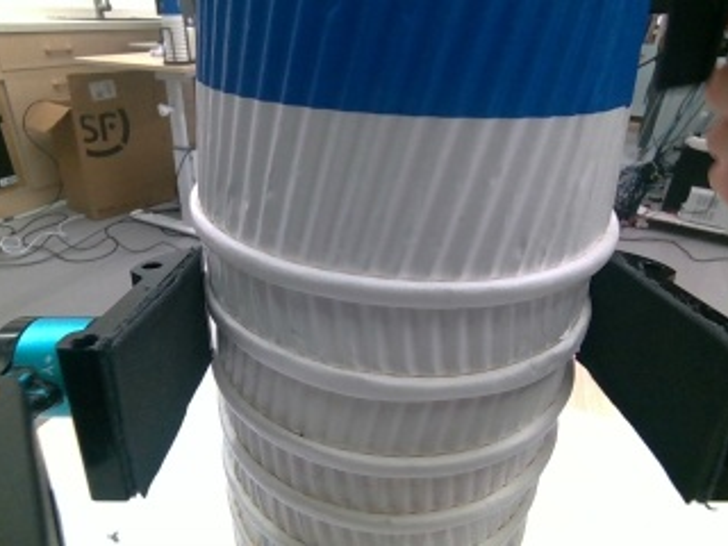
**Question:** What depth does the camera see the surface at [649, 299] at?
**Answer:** 7cm

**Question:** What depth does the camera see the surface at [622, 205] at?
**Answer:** 266cm

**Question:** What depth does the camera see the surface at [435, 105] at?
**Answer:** 5cm

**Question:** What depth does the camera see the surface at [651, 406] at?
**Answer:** 7cm

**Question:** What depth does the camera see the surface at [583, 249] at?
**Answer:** 6cm

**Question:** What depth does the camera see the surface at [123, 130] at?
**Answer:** 223cm

